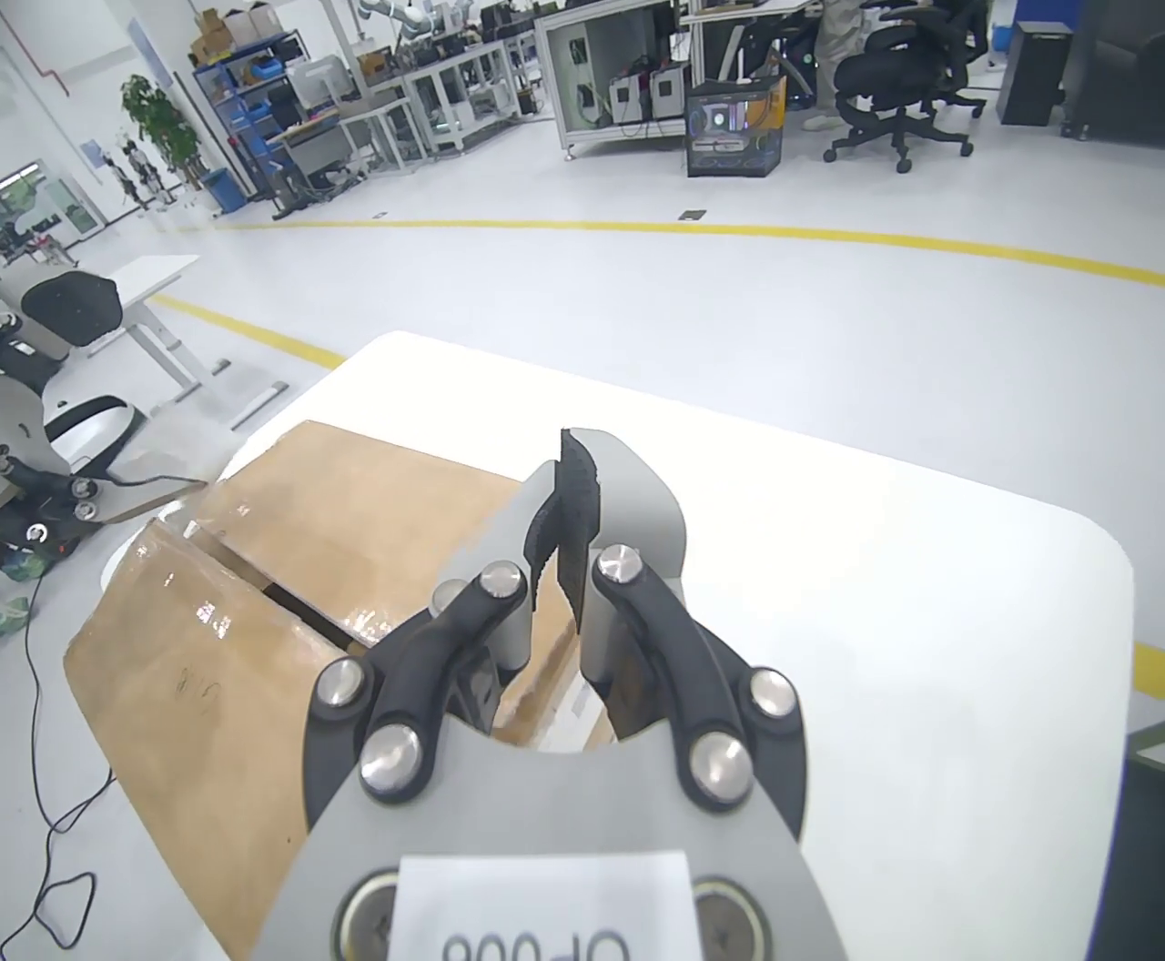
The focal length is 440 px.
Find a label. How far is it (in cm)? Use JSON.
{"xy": [596, 905], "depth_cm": 4.5}
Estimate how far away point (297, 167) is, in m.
4.325
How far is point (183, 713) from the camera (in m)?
0.217
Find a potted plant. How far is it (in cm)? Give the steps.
Pixel: (159, 121)
Edge pixels: (125, 82), (202, 175)
Apparent span = √((202 − 125)² + (175 − 82)²) = 121 px
Actual span ≈ 121.0 cm
Distance = focal length × actual span / apparent span = 440 × 121.0 / 121 = 440.0 cm
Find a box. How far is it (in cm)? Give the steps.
Pixel: (734, 135)
Edge pixels: (686, 127), (783, 126)
Apparent span = √((783 − 686)² + (127 − 126)²) = 97 px
Actual span ≈ 51.3 cm
Distance = focal length × actual span / apparent span = 440 × 51.3 / 97 = 232.7 cm
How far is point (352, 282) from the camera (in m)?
2.690
